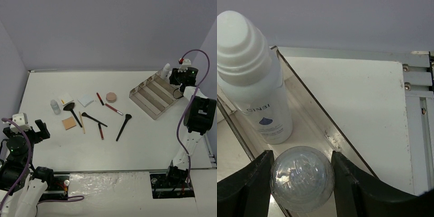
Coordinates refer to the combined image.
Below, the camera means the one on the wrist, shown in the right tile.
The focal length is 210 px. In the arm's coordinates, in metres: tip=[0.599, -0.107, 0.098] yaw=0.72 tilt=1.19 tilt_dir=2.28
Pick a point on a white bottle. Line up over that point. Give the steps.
White bottle: pixel (253, 79)
Going straight down, the gripper lands at: (302, 155)
Error right in the image ≈ -0.027 m
Error up in the image ≈ 0.034 m
Image right, in the arm's axes = (cos(yaw), sin(yaw)) = (cos(0.72), sin(0.72)) = (0.752, 0.659)
Image up, in the arm's axes = (-sin(yaw), cos(yaw)) = (-0.659, 0.752)
Move = error right × image right + error up × image up = -0.027 × (0.752, 0.659) + 0.034 × (-0.659, 0.752) = (-0.043, 0.008) m
New position = tip + move = (0.599, -0.107) + (-0.043, 0.008) = (0.556, -0.099) m
Distance to move = √((-0.043)² + 0.008²) = 0.044 m
Lined up to begin with (within 0.02 m)? 0.044 ≥ 0.02, so no
